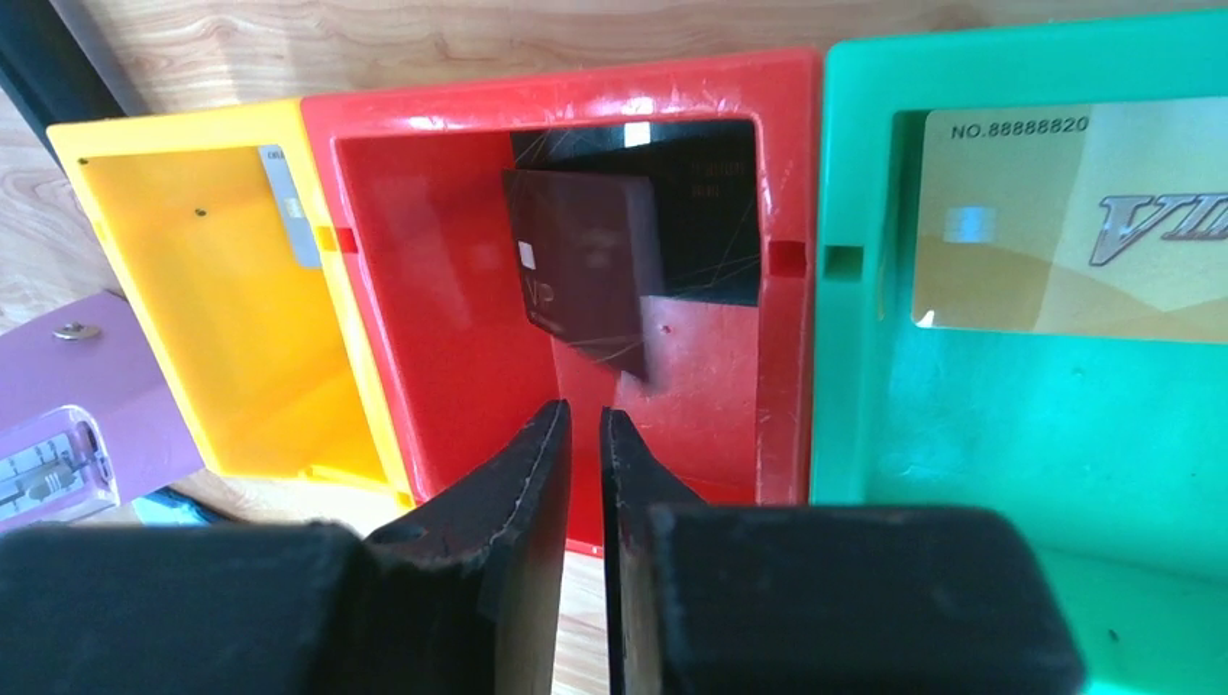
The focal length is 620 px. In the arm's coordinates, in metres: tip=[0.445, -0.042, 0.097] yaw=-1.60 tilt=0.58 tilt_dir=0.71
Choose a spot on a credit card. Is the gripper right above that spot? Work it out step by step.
Credit card: pixel (1072, 210)
Where the gripper would land: (685, 304)
Offset right in the image ~ 0.095 m
Offset up in the image ~ 0.047 m
Image right, in the arm's axes = (cos(yaw), sin(yaw)) = (cos(-1.60), sin(-1.60)) = (-0.029, -1.000)
Image up, in the arm's axes = (-sin(yaw), cos(yaw)) = (1.000, -0.029)
Move = offset right * image right + offset up * image up = 0.095 * (-0.029, -1.000) + 0.047 * (1.000, -0.029) = (0.044, -0.096) m
New position = tip + move = (0.445, -0.042) + (0.044, -0.096) = (0.489, -0.138) m
Length of the move = sqrt(0.044**2 + (-0.096)**2) = 0.106 m
Lined up (within 0.02 m)? 0.106 >= 0.02, so no
